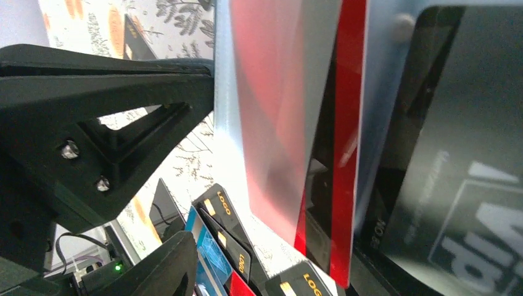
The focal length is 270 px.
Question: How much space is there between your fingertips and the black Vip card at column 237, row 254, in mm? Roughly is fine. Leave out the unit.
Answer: 77

